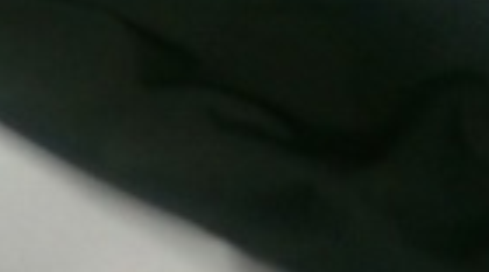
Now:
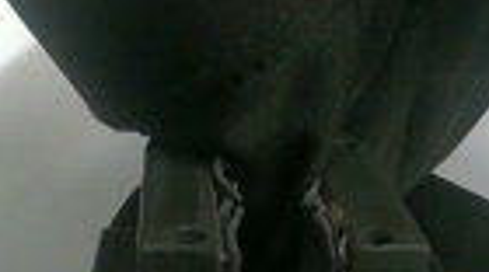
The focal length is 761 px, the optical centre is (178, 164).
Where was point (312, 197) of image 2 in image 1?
on the gripper
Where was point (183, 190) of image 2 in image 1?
on the gripper
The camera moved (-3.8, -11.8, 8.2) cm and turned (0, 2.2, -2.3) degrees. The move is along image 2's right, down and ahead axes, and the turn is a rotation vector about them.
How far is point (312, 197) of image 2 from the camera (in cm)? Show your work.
Match in image 1: it moves with the camera, so can't triangulate
Depth ≈ 9.1 cm
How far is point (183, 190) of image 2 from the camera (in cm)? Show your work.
Match in image 1: it moves with the camera, so can't triangulate
Depth ≈ 9.1 cm
